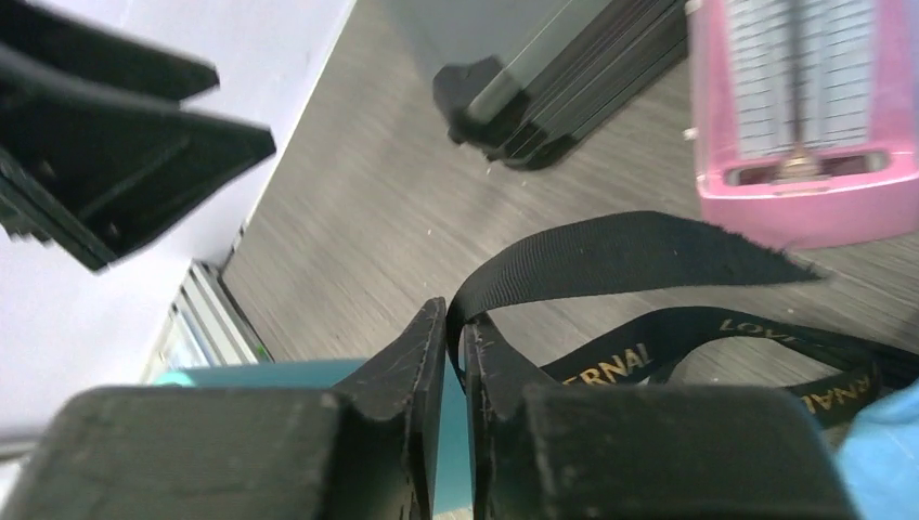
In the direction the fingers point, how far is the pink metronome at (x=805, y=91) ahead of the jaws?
roughly 63 millimeters
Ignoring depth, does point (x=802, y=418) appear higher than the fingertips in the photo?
no
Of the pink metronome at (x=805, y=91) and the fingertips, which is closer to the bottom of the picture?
the fingertips
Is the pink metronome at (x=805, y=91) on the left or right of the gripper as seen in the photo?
right
